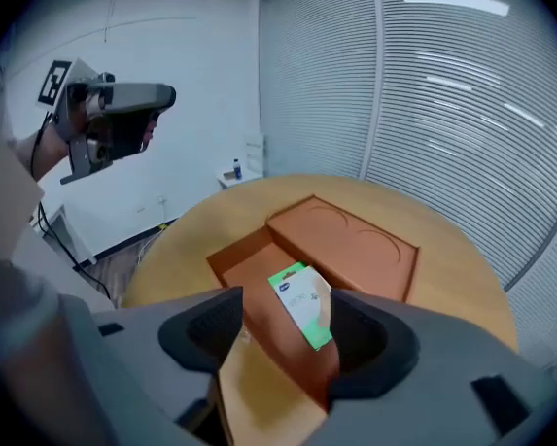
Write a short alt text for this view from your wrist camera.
A gripper reaches into an open brown box on a round wooden table, where a white and green package lies.

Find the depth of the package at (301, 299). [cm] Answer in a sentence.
The package at (301, 299) is at a depth of 19.6 cm.

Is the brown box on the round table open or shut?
It's open

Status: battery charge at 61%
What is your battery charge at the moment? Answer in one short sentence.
My battery charge is at 61%.

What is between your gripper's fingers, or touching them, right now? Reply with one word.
Package

